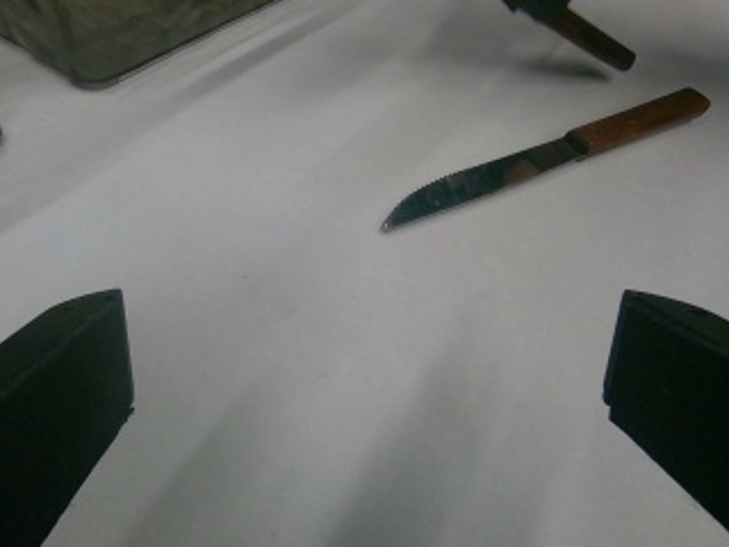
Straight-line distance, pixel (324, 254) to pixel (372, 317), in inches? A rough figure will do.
1 in

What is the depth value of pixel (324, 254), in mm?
165 mm

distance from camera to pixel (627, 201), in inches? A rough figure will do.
9 in

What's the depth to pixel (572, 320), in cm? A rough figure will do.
17 cm

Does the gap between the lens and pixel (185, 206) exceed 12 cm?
yes

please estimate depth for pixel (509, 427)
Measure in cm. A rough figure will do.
14 cm

